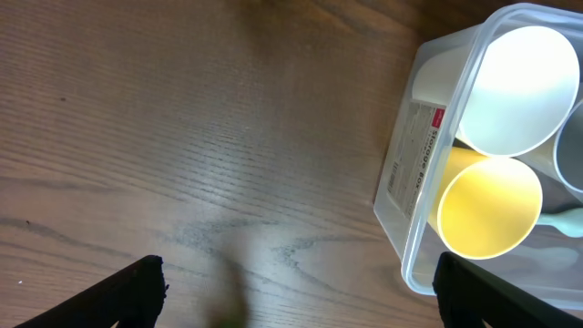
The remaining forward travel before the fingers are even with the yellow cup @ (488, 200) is 12.4 centimeters.
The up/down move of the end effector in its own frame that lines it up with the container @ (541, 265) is 17.8 centimeters down.
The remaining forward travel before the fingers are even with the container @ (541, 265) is 17.9 centimeters.
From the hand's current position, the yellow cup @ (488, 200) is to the right.
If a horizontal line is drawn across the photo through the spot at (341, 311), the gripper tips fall above it.
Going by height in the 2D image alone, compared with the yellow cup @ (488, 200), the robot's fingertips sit lower.
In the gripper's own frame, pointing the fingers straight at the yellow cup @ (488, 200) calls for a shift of 15.4 centimeters right and 5.5 centimeters down.
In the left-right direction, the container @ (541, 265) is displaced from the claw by 28.3 centimeters right.
